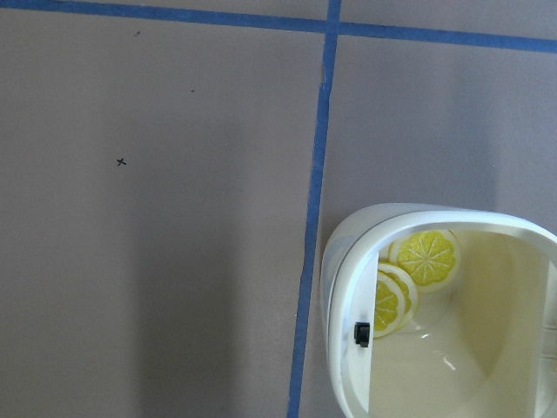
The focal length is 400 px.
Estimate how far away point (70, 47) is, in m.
0.34
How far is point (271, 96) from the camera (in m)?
0.33
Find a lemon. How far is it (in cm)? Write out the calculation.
Pixel: (428, 254)
Endpoints: (403, 269), (459, 250)
Apparent size = sqrt((459 - 403)^2 + (269 - 250)^2) = 59 px
Actual size ≈ 4.9 cm
Depth = focal length * actual size / apparent size = 400 * 4.9 / 59 = 33.2 cm
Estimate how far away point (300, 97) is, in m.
0.33
